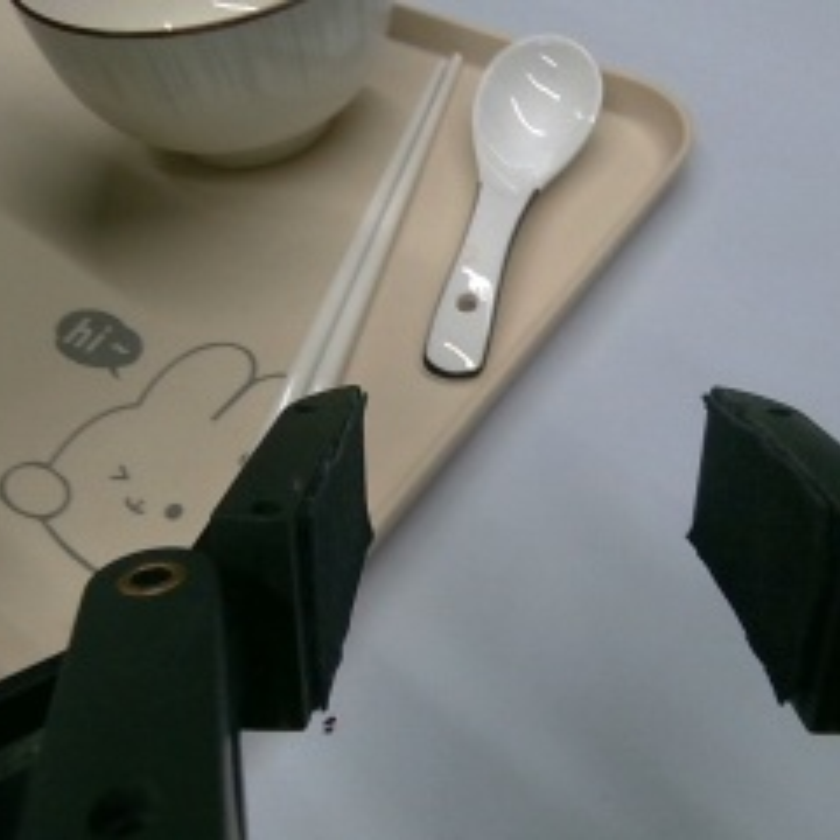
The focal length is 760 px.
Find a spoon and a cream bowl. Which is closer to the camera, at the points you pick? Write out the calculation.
Spoon: at (537, 99), depth ~ 25.3 cm
Cream bowl: at (225, 78), depth ~ 21.1 cm
Depths: 21.1 < 25.3
Answer: cream bowl
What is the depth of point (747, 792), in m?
0.150
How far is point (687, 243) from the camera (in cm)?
23.6
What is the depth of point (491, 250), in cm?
21.9
